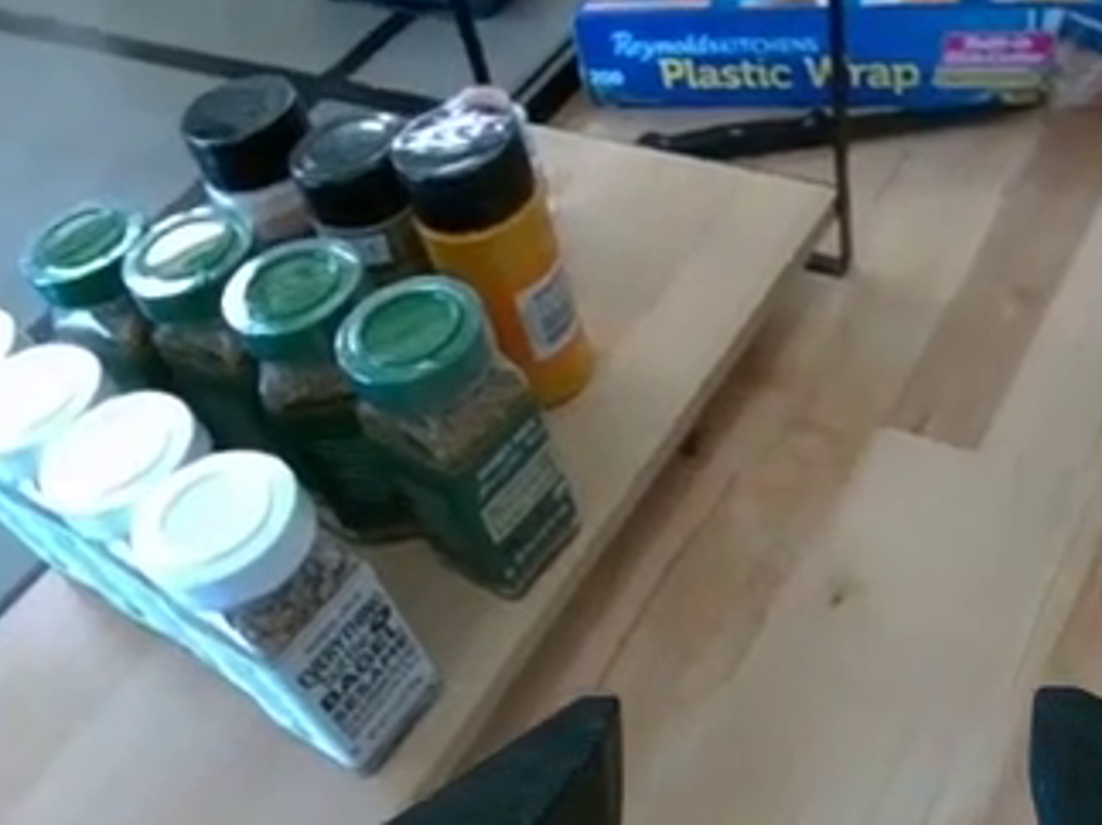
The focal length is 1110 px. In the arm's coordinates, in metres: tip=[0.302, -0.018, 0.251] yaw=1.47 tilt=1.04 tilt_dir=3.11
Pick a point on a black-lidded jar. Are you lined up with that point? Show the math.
Black-lidded jar: pixel (339, 165)
Going straight down, the gripper lands: below the picture
Error right in the picture ≈ -0.154 m
Error up in the picture ≈ 0.292 m
Picture right, in the arm's axes = (cos(yaw), sin(yaw)) = (cos(1.47), sin(1.47)) = (0.101, 0.995)
Picture up, in the arm's axes = (-sin(yaw), cos(yaw)) = (-0.995, 0.101)
Move = error right × picture right + error up × picture up = -0.154 × (0.101, 0.995) + 0.292 × (-0.995, 0.101) = (-0.306, -0.124) m
Goal = tip + move = (0.302, -0.018) + (-0.306, -0.124) = (-0.004, -0.142) m
Length of the move = √((-0.306)² + (-0.124)²) = 0.330 m
Lined up (within 0.02 m)? 0.330 ≥ 0.02, so no
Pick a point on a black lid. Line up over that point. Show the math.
Black lid: pixel (247, 121)
Going straight down, the gripper lands: below the picture
Error right in the picture ≈ -0.192 m
Error up in the picture ≈ 0.316 m
Picture right, in the arm's axes = (cos(yaw), sin(yaw)) = (cos(1.47), sin(1.47)) = (0.101, 0.995)
Picture up, in the arm's axes = (-sin(yaw), cos(yaw)) = (-0.995, 0.101)
Move = error right × picture right + error up × picture up = -0.192 × (0.101, 0.995) + 0.316 × (-0.995, 0.101) = (-0.334, -0.159) m
Goal = tip + move = (0.302, -0.018) + (-0.334, -0.159) = (-0.032, -0.177) m
Length of the move = √((-0.334)² + (-0.159)²) = 0.370 m
Lined up before moving (within 0.02 m)? 0.370 ≥ 0.02, so no
